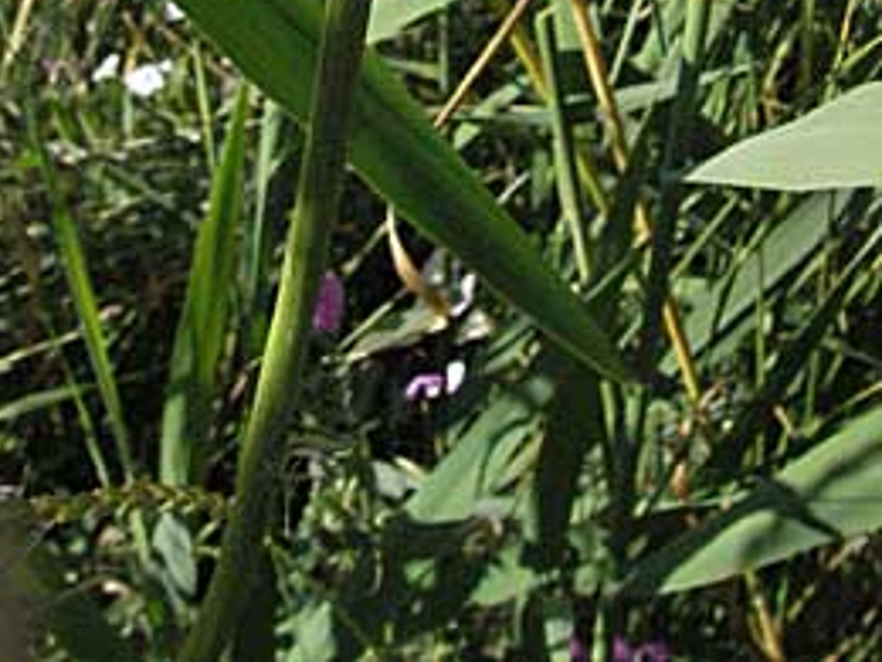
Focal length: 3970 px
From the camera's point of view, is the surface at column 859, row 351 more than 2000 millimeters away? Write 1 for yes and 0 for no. 0
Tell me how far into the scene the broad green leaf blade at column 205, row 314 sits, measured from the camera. About 712 millimeters
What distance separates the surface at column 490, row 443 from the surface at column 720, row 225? About 92 millimeters
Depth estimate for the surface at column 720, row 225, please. About 791 millimeters
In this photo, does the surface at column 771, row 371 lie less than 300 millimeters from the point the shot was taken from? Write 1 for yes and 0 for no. 0
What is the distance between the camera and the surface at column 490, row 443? About 721 millimeters
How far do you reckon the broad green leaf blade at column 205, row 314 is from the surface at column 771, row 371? About 115 millimeters
